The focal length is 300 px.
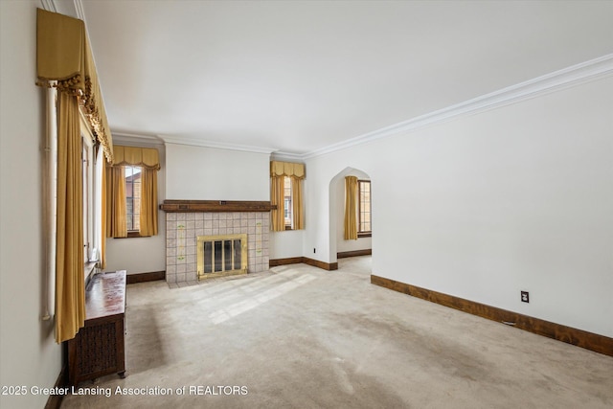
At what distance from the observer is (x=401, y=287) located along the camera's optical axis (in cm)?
474

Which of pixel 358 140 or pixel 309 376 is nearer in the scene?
pixel 309 376

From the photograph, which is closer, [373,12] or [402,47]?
[373,12]

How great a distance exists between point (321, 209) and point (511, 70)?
4390 millimetres

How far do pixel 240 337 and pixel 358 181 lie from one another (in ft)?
20.7

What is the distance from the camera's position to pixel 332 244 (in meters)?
6.55

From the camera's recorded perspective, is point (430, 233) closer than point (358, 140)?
Yes

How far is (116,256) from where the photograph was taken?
17.2 ft

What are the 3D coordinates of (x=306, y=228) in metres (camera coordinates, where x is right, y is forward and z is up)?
(0.01, 7.19, -0.57)

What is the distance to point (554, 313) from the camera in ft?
10.1

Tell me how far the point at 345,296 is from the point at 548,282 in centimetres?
248

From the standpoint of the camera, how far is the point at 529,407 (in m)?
2.02

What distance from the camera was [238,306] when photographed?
4.15m

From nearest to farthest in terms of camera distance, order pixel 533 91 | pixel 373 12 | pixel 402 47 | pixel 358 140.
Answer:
pixel 373 12 → pixel 402 47 → pixel 533 91 → pixel 358 140

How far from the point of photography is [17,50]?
1.36m

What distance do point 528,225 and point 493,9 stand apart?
91.5 inches

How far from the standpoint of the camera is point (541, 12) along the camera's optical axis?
207 centimetres

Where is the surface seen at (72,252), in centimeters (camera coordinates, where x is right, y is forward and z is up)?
(-142, 182, -29)

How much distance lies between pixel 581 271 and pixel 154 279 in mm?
6108

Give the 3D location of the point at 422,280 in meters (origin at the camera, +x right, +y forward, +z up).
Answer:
(1.72, 4.44, -1.12)

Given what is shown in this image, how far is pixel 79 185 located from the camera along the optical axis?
195cm

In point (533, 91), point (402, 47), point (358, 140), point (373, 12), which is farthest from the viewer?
point (358, 140)

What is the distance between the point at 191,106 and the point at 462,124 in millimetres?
3537
